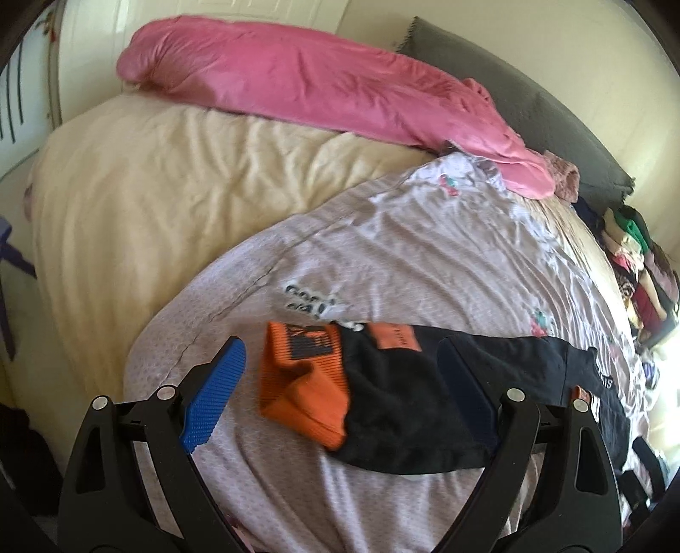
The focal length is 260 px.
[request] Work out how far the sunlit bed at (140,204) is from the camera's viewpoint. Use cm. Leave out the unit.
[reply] 21
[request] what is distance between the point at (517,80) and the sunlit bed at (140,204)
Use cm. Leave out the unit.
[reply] 221
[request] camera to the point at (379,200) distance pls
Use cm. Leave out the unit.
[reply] 33
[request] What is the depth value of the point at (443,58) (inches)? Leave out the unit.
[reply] 53
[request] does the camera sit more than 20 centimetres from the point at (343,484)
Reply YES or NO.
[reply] NO
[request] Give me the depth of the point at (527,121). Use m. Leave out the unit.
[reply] 1.28
